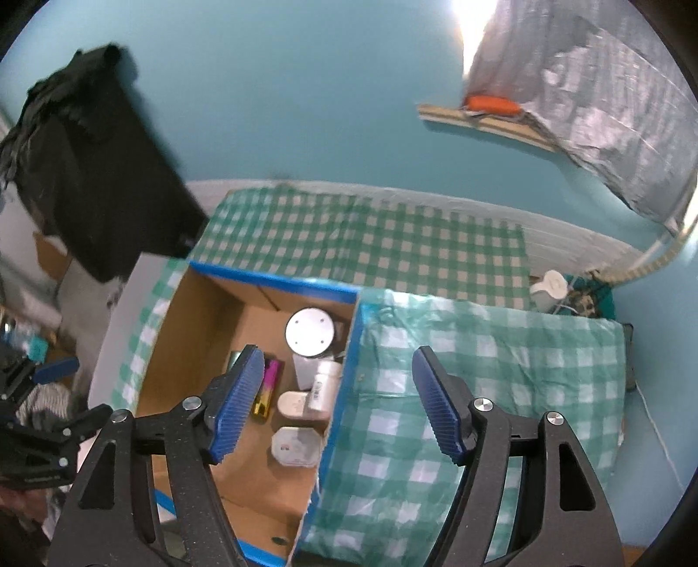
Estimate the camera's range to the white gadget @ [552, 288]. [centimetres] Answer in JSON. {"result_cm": 77.3}
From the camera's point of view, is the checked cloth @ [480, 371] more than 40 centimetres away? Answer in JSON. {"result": false}
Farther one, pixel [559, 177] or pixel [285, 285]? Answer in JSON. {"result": "pixel [559, 177]"}
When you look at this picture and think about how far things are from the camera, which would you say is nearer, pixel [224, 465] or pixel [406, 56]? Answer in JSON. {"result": "pixel [224, 465]"}
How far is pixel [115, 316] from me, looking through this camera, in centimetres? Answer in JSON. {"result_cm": 43.1}
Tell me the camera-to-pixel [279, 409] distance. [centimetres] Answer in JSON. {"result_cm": 29.9}
